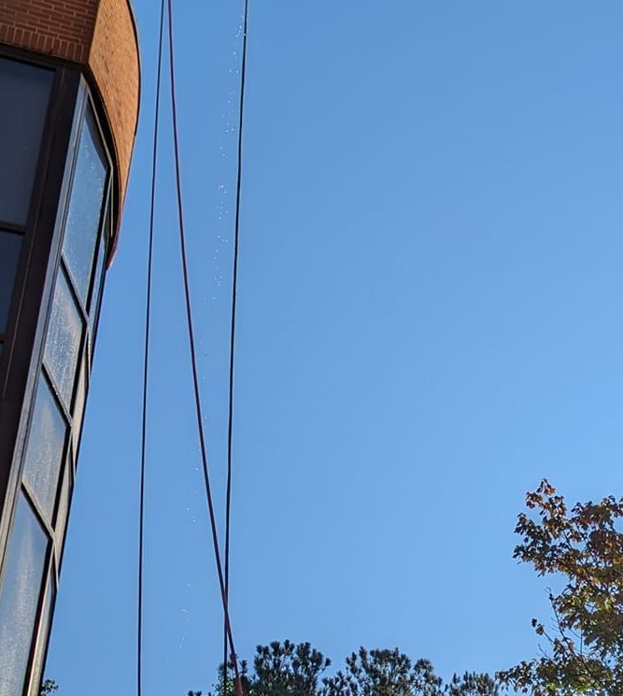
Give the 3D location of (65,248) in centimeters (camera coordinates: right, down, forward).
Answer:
(-203, -83, 1125)

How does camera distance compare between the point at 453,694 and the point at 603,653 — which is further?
the point at 453,694

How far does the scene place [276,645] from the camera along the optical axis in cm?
5572

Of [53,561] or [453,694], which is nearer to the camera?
[53,561]

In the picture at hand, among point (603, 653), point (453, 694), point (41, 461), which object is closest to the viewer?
point (41, 461)

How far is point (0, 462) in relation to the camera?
387 inches

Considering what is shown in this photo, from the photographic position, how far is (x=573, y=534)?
80.1 feet

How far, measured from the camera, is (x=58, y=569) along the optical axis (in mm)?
11755

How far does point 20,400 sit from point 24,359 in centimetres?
33

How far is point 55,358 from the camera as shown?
436 inches

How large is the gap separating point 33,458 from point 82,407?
2.01m

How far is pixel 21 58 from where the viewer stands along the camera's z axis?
453 inches

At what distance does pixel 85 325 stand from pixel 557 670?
1448cm

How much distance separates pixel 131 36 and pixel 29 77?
5.70 feet

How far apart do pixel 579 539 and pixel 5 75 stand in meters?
15.9

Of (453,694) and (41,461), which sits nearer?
(41,461)

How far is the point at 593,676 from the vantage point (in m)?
23.2

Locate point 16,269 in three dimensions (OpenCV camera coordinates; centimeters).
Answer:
(-228, -62, 1059)

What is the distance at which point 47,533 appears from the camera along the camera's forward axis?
437 inches

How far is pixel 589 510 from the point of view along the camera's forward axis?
2421 cm

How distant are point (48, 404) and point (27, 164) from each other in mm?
1956

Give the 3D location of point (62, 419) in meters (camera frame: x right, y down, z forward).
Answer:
(-2.05, 0.56, 11.41)

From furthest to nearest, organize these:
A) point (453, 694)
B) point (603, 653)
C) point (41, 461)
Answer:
1. point (453, 694)
2. point (603, 653)
3. point (41, 461)
